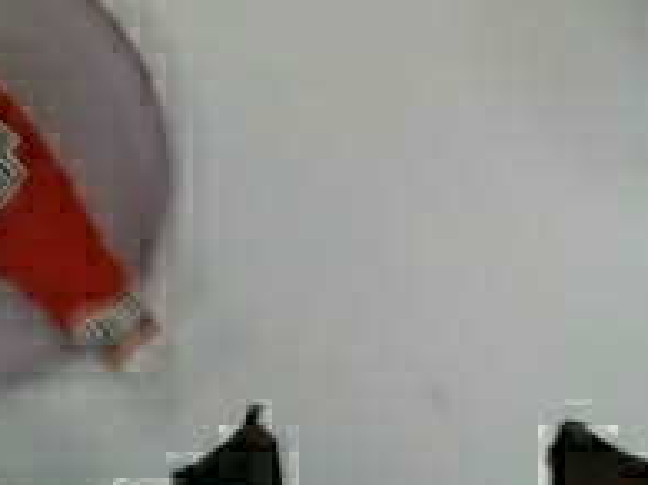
Depth of the point at (84, 440) from the viewer?
512 millimeters
Need depth of the point at (556, 78) from the camera.
534 millimeters
Tell me how far into the scene the point at (473, 41) sits, measured from the camera.
526 millimeters
Say whether the point at (446, 24) is located less than 700 millimeters from the camera that shot this. Return a boolean.
True
Tell me the distance between the camera and the point at (287, 151).
515 millimeters
Please report the distance between the lens and the point at (327, 114).
517 millimeters
